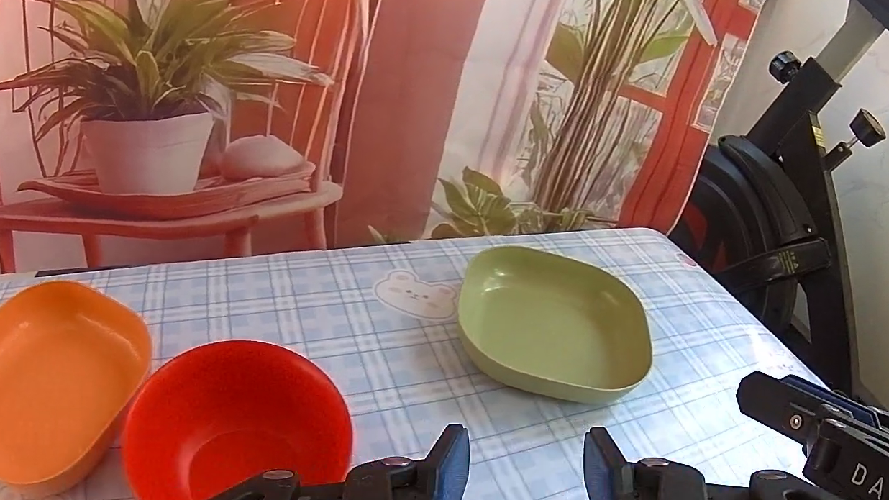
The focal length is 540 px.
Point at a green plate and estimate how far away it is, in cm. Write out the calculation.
Position in the image: (552, 325)
Edge pixels: (459, 302), (651, 350)
Span in the image = √((651 - 459)² + (350 - 302)²) = 198 px
True span ≈ 14.9 cm
Depth = focal length · true span / span in the image = 540 · 14.9 / 198 = 40.6 cm
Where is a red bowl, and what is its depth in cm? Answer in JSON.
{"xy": [228, 413], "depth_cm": 26.2}
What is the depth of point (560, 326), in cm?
43.0
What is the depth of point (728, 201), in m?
0.84
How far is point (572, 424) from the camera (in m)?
0.36
